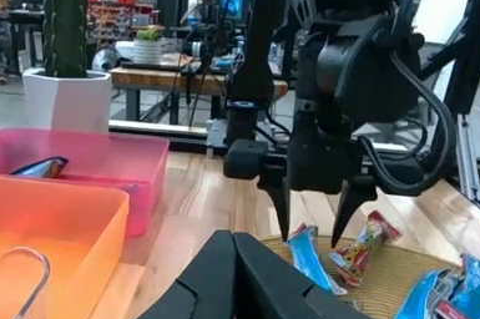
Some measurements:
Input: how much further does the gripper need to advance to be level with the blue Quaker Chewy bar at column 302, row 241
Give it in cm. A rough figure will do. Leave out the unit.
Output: 27
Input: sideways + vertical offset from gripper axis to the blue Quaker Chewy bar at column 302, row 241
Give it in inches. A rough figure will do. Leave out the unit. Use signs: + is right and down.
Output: 4, 6
